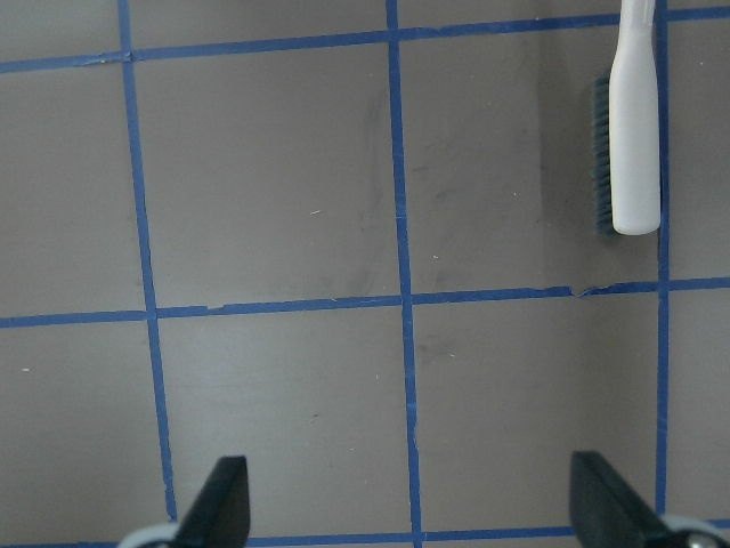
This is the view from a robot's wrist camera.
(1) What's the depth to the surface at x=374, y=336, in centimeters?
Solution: ~50.5cm.
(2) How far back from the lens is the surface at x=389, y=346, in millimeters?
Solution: ~506mm.
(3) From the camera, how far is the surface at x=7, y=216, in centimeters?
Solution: ~50.4cm.
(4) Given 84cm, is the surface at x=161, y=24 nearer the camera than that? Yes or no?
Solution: Yes.
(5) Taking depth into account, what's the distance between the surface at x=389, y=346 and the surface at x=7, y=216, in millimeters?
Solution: ~386mm.
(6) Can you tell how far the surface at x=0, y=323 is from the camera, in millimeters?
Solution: ~517mm.
